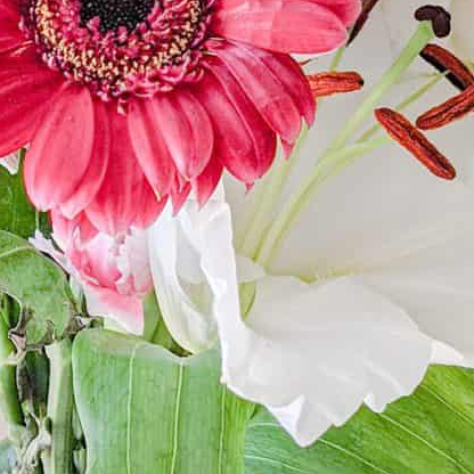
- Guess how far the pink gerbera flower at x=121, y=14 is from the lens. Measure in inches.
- About 15.8in
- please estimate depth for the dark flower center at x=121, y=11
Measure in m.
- About 0.400m
